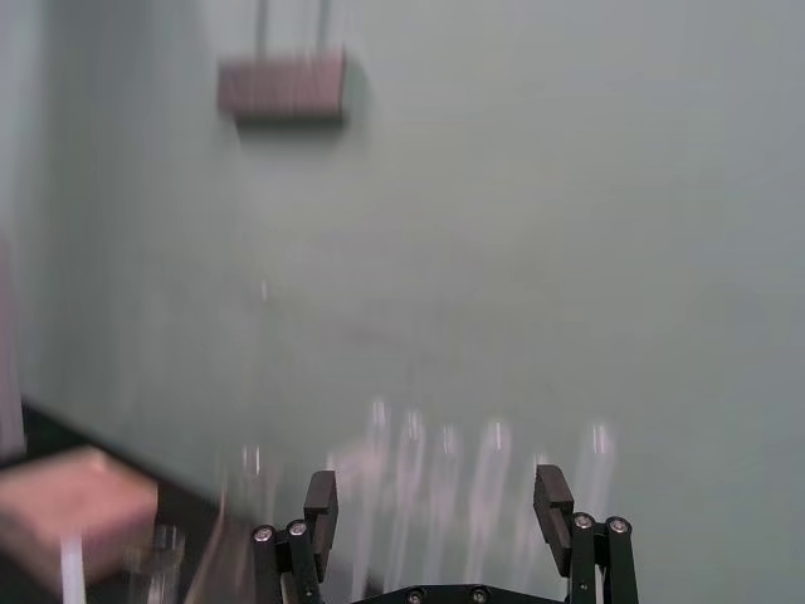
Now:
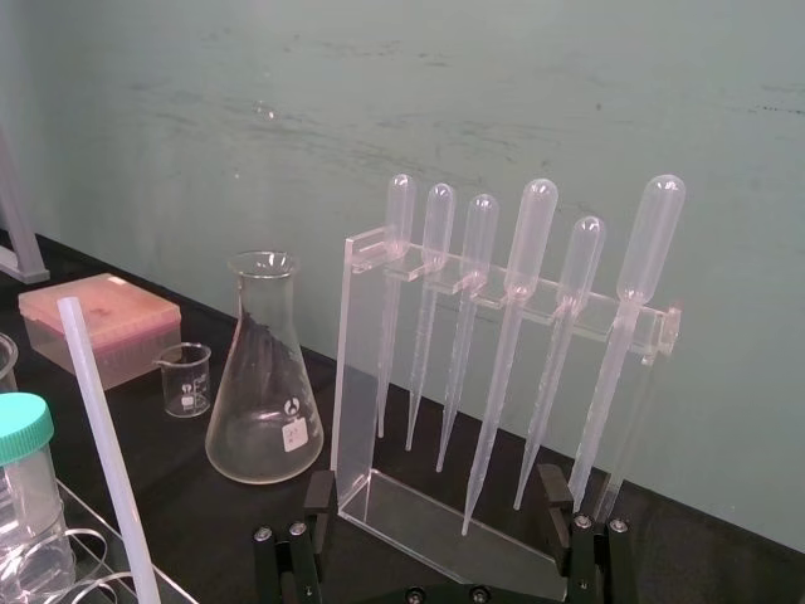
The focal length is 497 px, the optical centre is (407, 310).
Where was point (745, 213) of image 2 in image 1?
[694, 402]
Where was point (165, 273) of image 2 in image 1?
[141, 431]
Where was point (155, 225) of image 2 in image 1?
[138, 383]
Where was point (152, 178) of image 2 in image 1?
[143, 338]
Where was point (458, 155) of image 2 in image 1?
[434, 337]
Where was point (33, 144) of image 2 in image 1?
[32, 300]
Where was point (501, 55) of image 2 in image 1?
[470, 256]
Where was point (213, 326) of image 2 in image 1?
[187, 506]
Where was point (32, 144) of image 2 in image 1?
[31, 300]
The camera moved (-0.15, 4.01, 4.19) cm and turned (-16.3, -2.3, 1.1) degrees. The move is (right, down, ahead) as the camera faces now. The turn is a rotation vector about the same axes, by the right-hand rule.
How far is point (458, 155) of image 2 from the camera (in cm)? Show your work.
In image 1: (434, 337)
Lens distortion: small
Without the rotation = (434, 337) rotated by (16.3, 2.3, -1.1) degrees = (454, 193)
Shift in y = 193 − 155 = 38 px
Pixels from centre = 193 − 310 = -117 px
Depth = (focal length × move down − pixels from centre × move ahead) ÷ shift = (497 × 4.01 − (-117) × 4.19) ÷ 38 = (1992.97 − (-490.23)) ÷ 38 = 2483.2 ÷ 38 = 65.3 cm
